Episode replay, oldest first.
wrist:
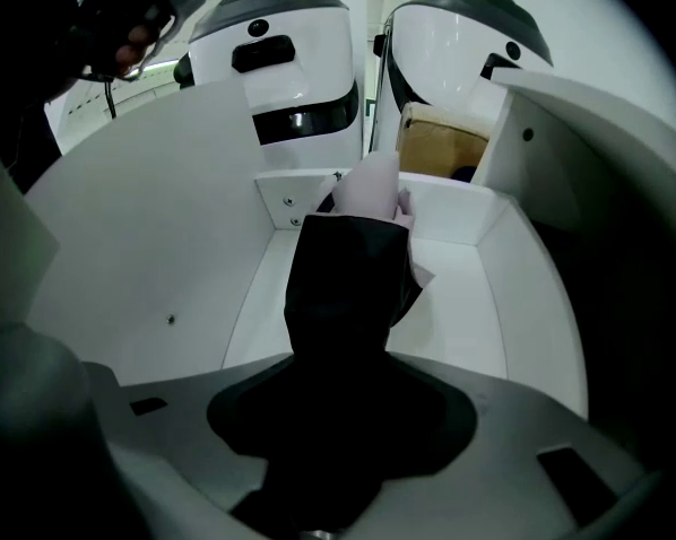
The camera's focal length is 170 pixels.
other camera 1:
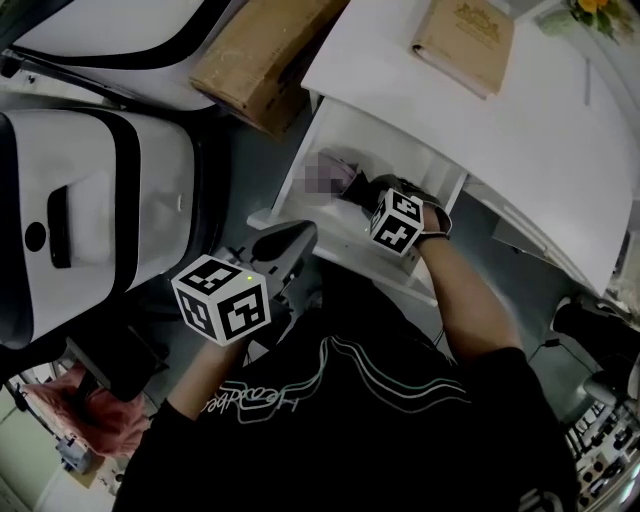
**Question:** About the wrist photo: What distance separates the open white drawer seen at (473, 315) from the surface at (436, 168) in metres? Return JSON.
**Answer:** {"estimate_m": 0.262}

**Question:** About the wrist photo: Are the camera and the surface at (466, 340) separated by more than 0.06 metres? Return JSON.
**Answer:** {"estimate": true}

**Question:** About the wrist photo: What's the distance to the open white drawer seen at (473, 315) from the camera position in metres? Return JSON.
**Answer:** {"estimate_m": 0.158}

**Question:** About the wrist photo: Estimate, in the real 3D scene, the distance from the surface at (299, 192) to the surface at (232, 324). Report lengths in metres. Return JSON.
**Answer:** {"estimate_m": 0.165}

